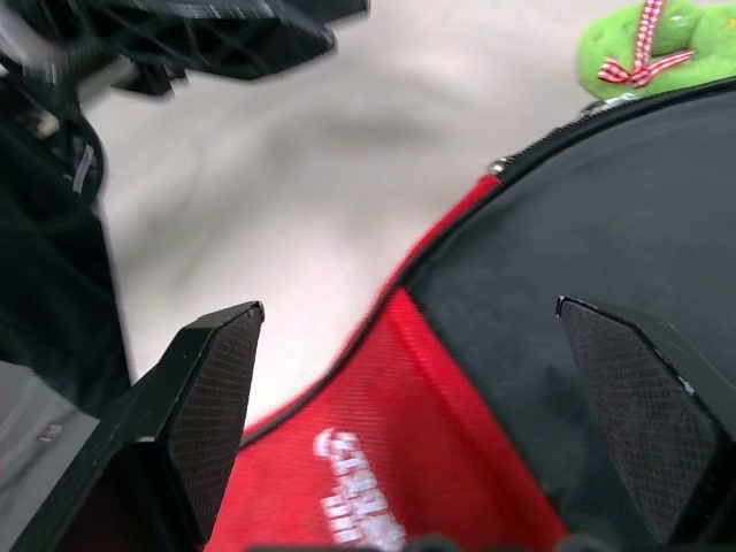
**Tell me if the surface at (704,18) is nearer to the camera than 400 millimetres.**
yes

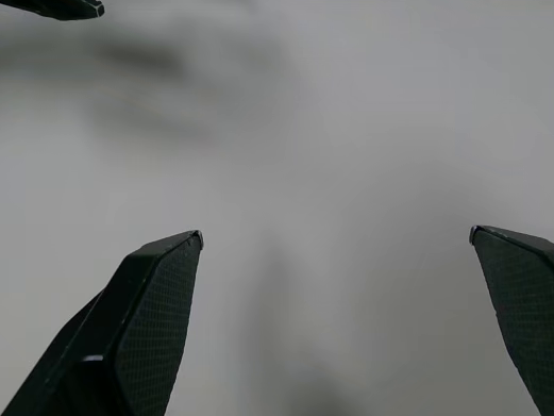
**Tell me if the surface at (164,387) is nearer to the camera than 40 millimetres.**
no

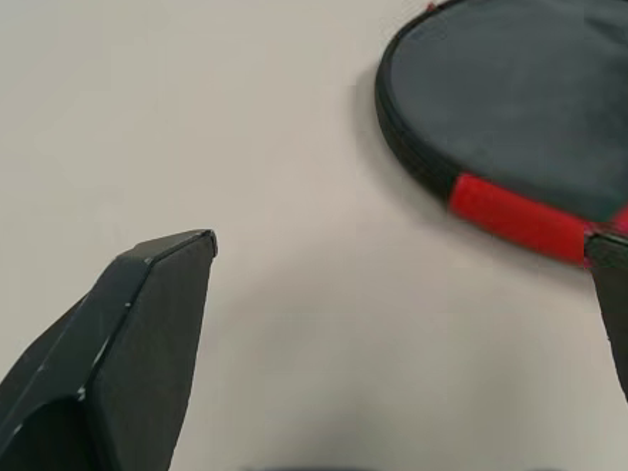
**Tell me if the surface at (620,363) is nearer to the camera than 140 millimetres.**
yes

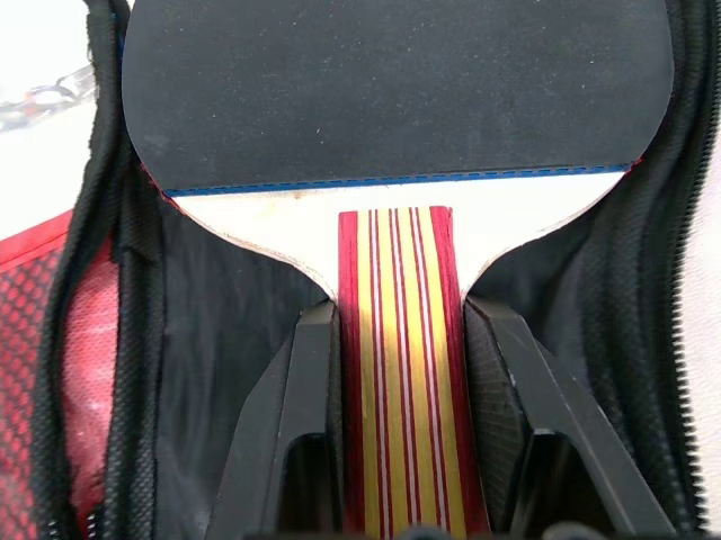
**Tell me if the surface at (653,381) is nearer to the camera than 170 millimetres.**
yes

